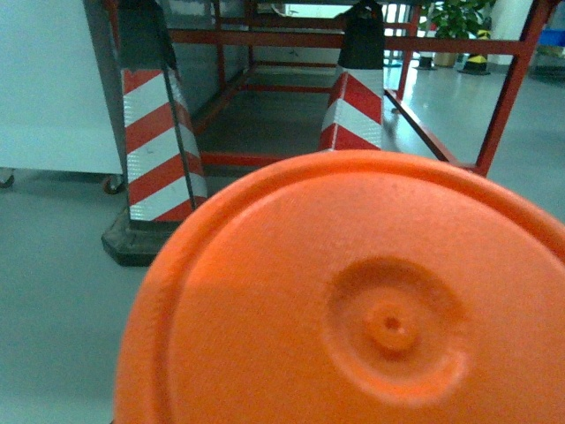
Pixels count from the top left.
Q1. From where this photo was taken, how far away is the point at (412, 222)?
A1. 8.4 centimetres.

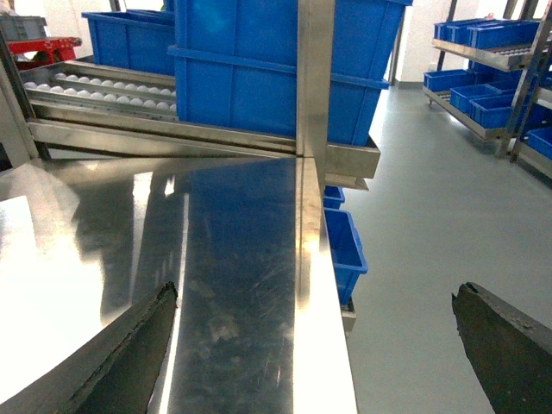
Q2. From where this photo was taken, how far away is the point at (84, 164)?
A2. 70.8 centimetres.

